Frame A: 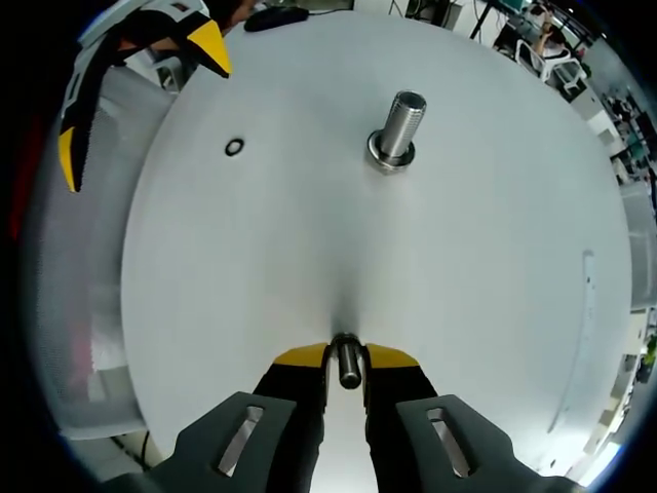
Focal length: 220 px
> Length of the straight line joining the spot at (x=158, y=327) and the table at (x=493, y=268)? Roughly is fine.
roughly 292 millimeters
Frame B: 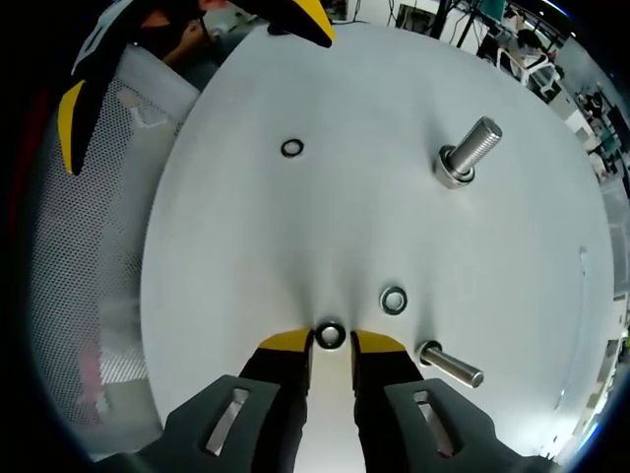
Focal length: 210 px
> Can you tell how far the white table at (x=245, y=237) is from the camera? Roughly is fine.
roughly 137 millimeters
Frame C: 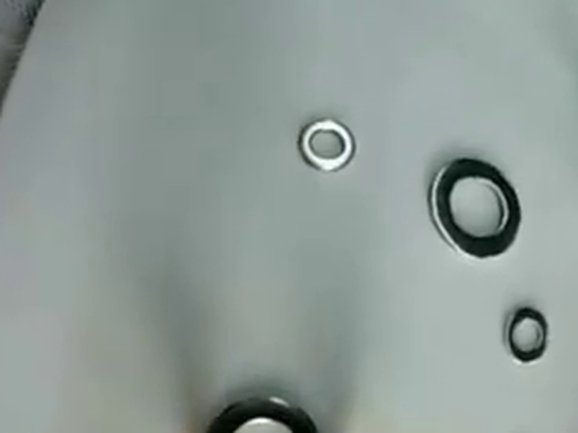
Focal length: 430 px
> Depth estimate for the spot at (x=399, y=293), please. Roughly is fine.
roughly 133 millimeters
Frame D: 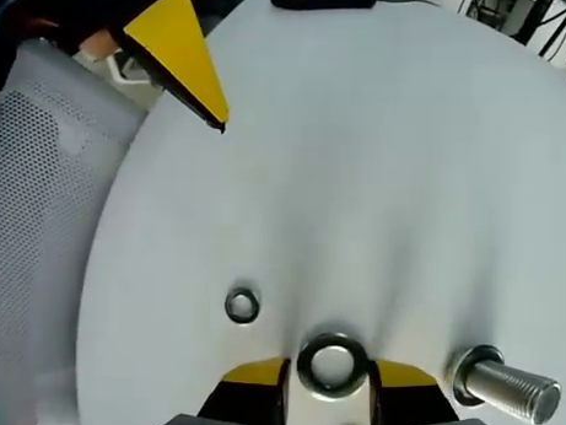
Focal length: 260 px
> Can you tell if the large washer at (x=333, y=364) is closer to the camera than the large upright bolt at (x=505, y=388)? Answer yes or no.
no
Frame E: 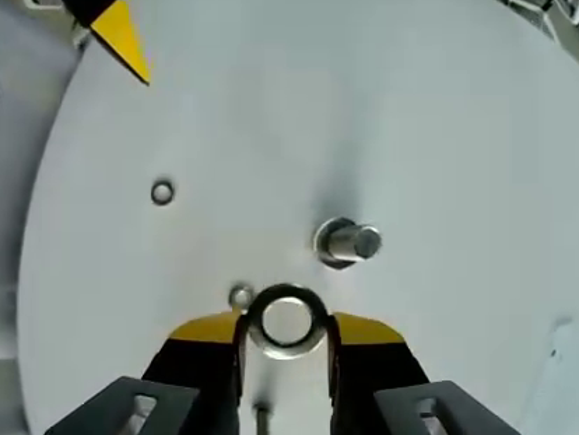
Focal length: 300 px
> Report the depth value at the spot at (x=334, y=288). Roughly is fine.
roughly 211 millimeters
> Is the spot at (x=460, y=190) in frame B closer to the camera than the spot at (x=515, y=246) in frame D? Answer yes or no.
no
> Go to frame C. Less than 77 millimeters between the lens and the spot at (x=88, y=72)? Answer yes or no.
no
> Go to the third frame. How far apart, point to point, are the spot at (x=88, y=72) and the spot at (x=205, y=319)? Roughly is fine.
roughly 111 millimeters
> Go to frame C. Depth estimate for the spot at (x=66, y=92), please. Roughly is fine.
roughly 154 millimeters
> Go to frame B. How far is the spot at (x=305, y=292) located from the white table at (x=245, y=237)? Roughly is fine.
roughly 55 millimeters
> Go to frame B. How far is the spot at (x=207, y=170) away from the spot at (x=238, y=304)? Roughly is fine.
roughly 113 millimeters
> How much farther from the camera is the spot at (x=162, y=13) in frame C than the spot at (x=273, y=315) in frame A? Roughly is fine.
26 millimeters
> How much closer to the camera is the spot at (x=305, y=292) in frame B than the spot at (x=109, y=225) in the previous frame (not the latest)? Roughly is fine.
35 millimeters
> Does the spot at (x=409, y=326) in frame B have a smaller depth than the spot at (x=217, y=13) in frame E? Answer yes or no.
yes
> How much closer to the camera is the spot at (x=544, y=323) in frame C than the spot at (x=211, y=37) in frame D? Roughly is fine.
91 millimeters
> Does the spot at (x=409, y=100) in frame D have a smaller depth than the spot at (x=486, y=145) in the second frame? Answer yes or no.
no
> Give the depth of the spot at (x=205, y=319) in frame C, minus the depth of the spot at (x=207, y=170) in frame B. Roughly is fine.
-23 millimeters
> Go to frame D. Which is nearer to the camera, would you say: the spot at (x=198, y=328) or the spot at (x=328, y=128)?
the spot at (x=198, y=328)
